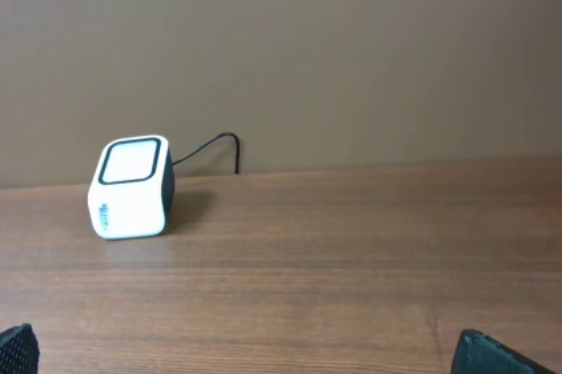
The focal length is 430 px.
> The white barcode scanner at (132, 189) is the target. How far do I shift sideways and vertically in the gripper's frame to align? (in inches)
5.2 in left, 5.3 in down
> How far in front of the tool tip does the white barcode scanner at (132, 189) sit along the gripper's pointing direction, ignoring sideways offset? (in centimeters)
around 37.8 cm
